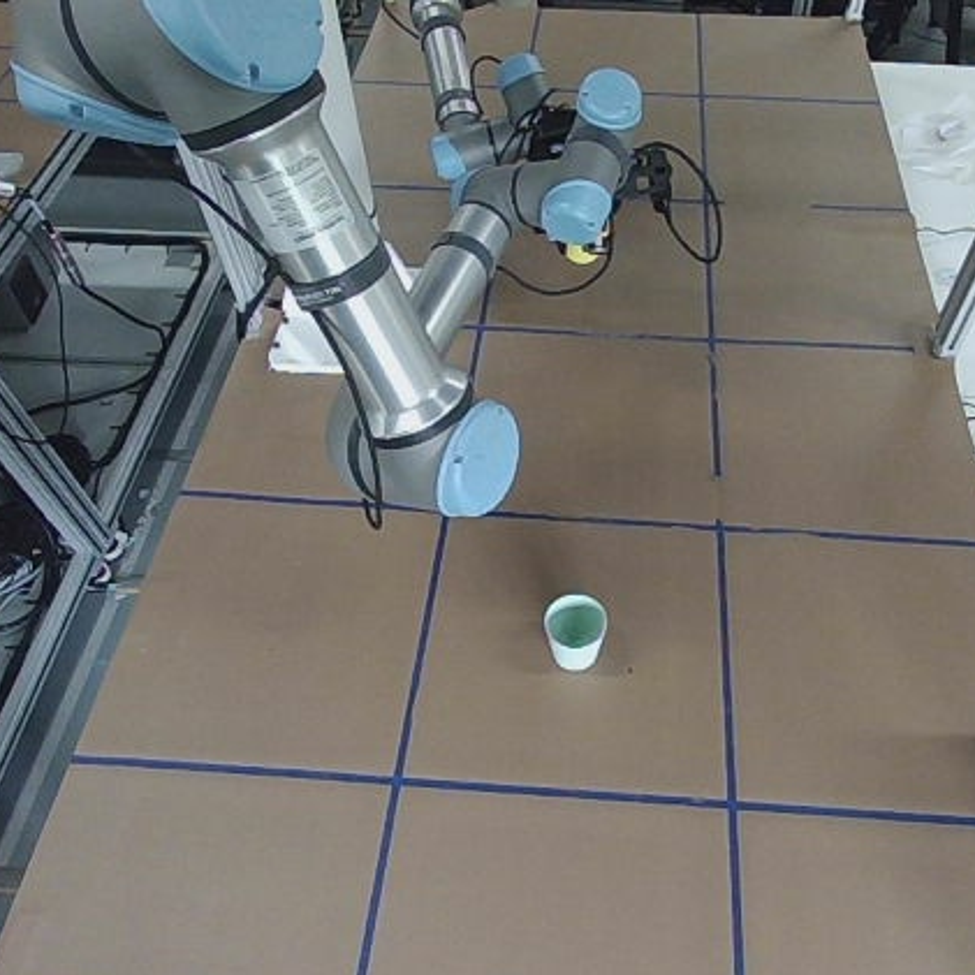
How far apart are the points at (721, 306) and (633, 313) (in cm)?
15.7
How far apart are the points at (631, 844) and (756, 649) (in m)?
0.305
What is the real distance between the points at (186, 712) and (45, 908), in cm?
25.1
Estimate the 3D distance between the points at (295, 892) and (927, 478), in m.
1.038
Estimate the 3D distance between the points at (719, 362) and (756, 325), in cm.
11.8
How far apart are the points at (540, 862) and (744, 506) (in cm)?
58.9
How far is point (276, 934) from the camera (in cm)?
92.6
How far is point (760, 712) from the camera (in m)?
1.072
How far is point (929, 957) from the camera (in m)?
0.911
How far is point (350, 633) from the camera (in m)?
1.138
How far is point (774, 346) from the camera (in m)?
1.456
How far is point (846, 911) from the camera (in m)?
0.938
